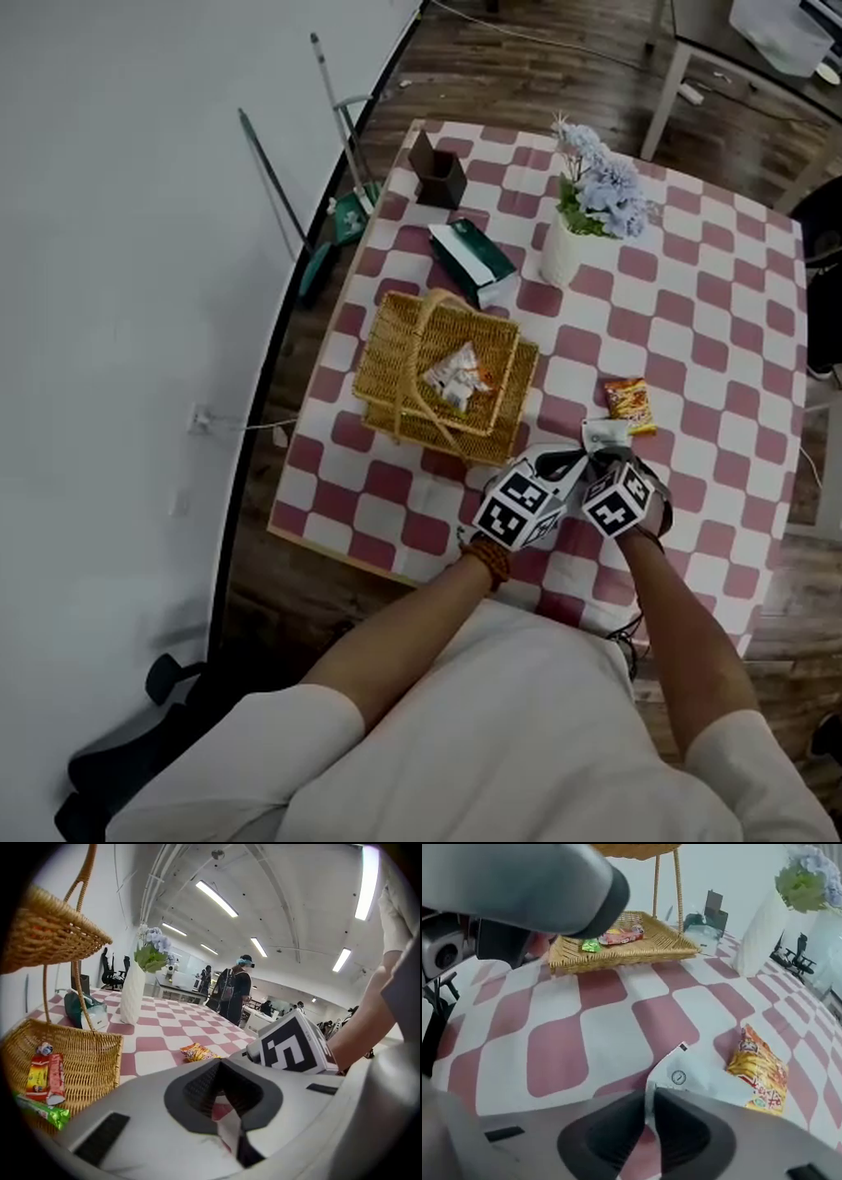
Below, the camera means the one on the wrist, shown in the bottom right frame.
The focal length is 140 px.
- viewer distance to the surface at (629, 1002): 18.8 cm.
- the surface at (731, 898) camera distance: 102.5 cm.
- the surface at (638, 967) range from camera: 24.8 cm.
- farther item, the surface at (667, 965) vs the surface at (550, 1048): The surface at (667, 965).
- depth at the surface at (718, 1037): 15.1 cm.
